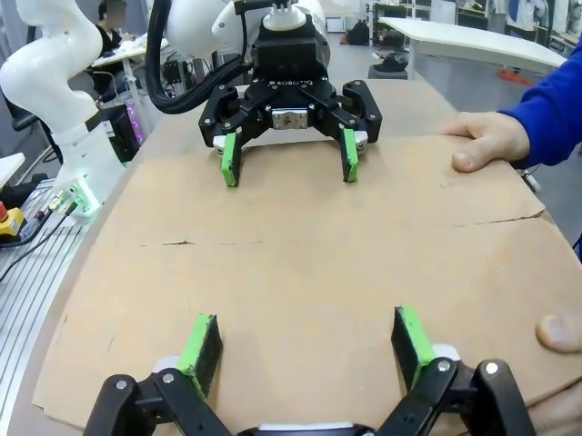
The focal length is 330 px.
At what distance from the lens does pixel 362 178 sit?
0.811 ft

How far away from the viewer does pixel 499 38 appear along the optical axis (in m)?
1.324

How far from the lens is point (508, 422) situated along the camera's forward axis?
0.208 feet

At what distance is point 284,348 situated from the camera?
5.42 inches

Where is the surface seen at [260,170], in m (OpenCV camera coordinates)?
(-0.025, -0.046, 0.261)

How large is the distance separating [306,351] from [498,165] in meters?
0.241

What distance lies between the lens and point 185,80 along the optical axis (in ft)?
6.326

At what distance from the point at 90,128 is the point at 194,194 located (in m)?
0.485

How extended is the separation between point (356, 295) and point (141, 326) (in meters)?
0.109

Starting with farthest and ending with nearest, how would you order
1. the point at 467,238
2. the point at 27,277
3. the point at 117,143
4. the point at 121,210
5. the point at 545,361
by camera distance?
the point at 117,143 → the point at 27,277 → the point at 121,210 → the point at 467,238 → the point at 545,361

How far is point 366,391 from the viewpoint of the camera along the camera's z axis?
0.120 metres

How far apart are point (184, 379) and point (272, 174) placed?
0.184 meters

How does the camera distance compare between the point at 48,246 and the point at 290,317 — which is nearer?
the point at 290,317

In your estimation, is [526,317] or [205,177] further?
[205,177]

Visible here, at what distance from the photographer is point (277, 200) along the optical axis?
0.731ft

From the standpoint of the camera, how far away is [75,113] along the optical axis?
50.3 centimetres

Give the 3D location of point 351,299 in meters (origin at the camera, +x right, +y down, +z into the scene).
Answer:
(0.029, 0.035, 0.155)

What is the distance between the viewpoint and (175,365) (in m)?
0.103

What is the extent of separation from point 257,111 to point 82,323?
21.1 centimetres

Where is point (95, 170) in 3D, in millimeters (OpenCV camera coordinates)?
(-404, -117, 589)

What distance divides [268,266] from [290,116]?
152 millimetres

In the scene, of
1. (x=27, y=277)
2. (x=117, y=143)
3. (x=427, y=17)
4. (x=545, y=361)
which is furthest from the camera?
(x=427, y=17)

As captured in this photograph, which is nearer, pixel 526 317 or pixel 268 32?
pixel 526 317
